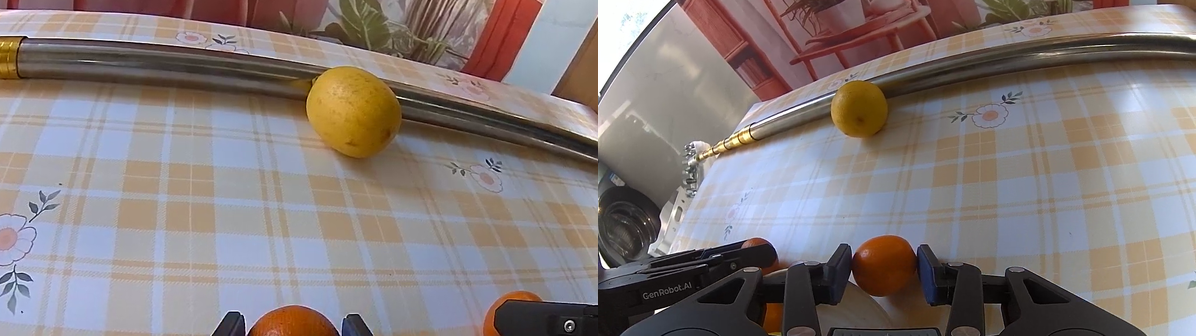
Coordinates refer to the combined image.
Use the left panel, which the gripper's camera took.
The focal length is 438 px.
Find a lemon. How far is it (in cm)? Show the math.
Location: (353, 111)
Opposite edges: (318, 76), (387, 145)
Apparent size = √((387 − 318)² + (145 − 76)²) = 98 px
Actual size ≈ 6.0 cm
Distance = focal length × actual size ÷ apparent size = 438 × 6.0 ÷ 98 = 26.8 cm
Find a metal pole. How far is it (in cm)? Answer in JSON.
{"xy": [183, 59], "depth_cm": 26.9}
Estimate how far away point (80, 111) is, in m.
0.244
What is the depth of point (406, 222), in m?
0.254
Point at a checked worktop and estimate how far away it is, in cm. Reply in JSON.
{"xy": [183, 187], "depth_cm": 22.6}
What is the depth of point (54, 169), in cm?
20.9
